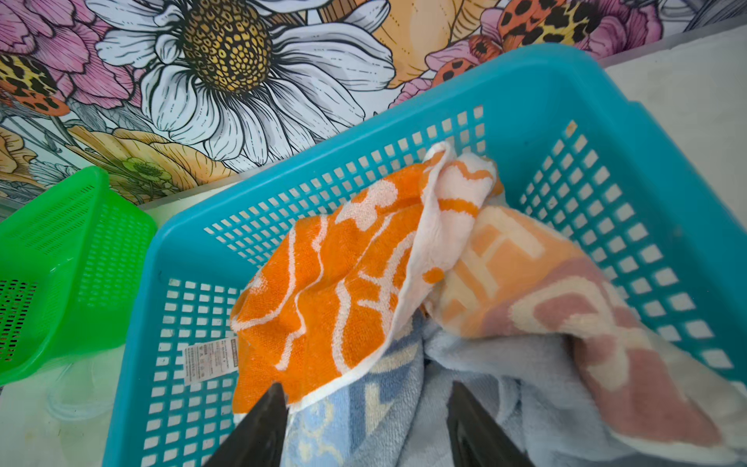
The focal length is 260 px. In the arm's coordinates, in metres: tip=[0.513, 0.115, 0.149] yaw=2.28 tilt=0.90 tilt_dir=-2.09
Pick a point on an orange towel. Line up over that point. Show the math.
Orange towel: at (331, 291)
Spot straight below the gripper: (417, 377)
Error right in the picture ≈ -0.040 m
Error up in the picture ≈ 0.047 m
Picture right, in the arm's axes = (cos(yaw), sin(yaw)) = (cos(2.28), sin(2.28)) = (-0.651, 0.759)
Picture up, in the arm's axes = (-sin(yaw), cos(yaw)) = (-0.759, -0.651)
Move = error right * picture right + error up * picture up = -0.040 * (-0.651, 0.759) + 0.047 * (-0.759, -0.651) = (-0.010, -0.061) m
Goal = tip + move = (0.513, 0.115) + (-0.010, -0.061) = (0.503, 0.054) m
Distance to move = sqrt((-0.010)^2 + (-0.061)^2) = 0.062 m
Lined up before moving (within 0.02 m)? 0.062 >= 0.02, so no
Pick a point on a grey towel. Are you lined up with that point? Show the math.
Grey towel: at (484, 364)
Spot straight below the gripper: (417, 377)
Error right in the picture ≈ 0.043 m
Error up in the picture ≈ 0.008 m
Picture right, in the arm's axes = (cos(yaw), sin(yaw)) = (cos(2.28), sin(2.28)) = (-0.651, 0.759)
Picture up, in the arm's axes = (-sin(yaw), cos(yaw)) = (-0.759, -0.651)
Move = error right * picture right + error up * picture up = 0.043 * (-0.651, 0.759) + 0.008 * (-0.759, -0.651) = (-0.034, 0.027) m
Goal = tip + move = (0.513, 0.115) + (-0.034, 0.027) = (0.479, 0.142) m
Distance to move = sqrt((-0.034)^2 + 0.027^2) = 0.043 m
Lined up (within 0.02 m)? 0.043 >= 0.02, so no
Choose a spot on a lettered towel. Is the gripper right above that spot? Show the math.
Lettered towel: at (525, 278)
Spot straight below the gripper: (417, 377)
Error right in the picture ≈ 0.065 m
Error up in the picture ≈ 0.044 m
Picture right, in the arm's axes = (cos(yaw), sin(yaw)) = (cos(2.28), sin(2.28)) = (-0.651, 0.759)
Picture up, in the arm's axes = (-sin(yaw), cos(yaw)) = (-0.759, -0.651)
Move = error right * picture right + error up * picture up = 0.065 * (-0.651, 0.759) + 0.044 * (-0.759, -0.651) = (-0.076, 0.021) m
Goal = tip + move = (0.513, 0.115) + (-0.076, 0.021) = (0.437, 0.136) m
Distance to move = sqrt((-0.076)^2 + 0.021^2) = 0.079 m
Lined up (within 0.02 m)? 0.079 >= 0.02, so no
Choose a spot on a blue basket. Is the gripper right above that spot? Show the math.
Blue basket: at (525, 85)
Spot straight below the gripper: (417, 377)
Error right in the picture ≈ 0.088 m
Error up in the picture ≈ 0.156 m
Picture right, in the arm's axes = (cos(yaw), sin(yaw)) = (cos(2.28), sin(2.28)) = (-0.651, 0.759)
Picture up, in the arm's axes = (-sin(yaw), cos(yaw)) = (-0.759, -0.651)
Move = error right * picture right + error up * picture up = 0.088 * (-0.651, 0.759) + 0.156 * (-0.759, -0.651) = (-0.176, -0.035) m
Goal = tip + move = (0.513, 0.115) + (-0.176, -0.035) = (0.337, 0.080) m
Distance to move = sqrt((-0.176)^2 + (-0.035)^2) = 0.179 m
Lined up (within 0.02 m)? 0.179 >= 0.02, so no
